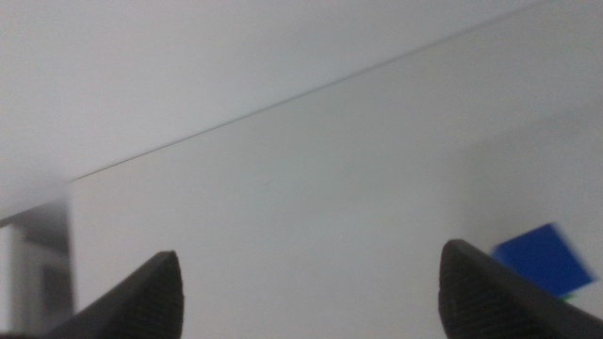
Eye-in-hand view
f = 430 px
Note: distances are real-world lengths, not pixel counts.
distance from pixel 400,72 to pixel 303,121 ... 15 cm
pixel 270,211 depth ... 56 cm
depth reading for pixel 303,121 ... 61 cm
